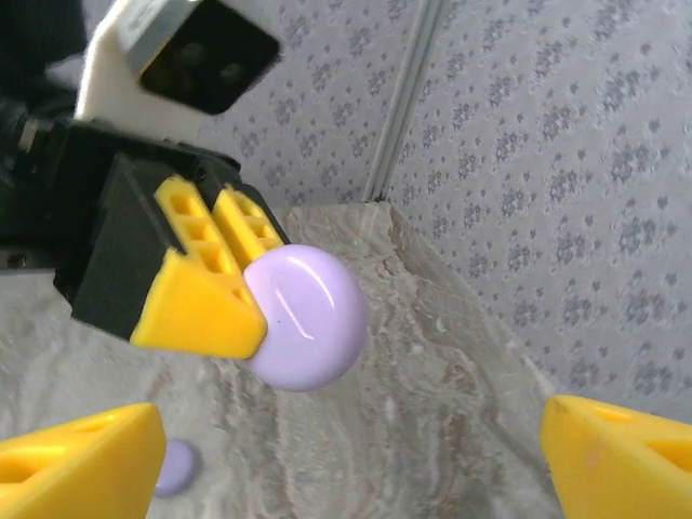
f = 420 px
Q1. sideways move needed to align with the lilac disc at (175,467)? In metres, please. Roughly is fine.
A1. Maybe 0.16 metres to the left.

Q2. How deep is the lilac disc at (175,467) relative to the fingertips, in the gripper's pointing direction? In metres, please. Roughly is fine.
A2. 0.20 metres in the pointing direction.

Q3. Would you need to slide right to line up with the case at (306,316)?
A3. No

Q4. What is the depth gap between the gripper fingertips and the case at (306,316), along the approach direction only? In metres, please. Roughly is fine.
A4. About 0.05 metres, forward only.

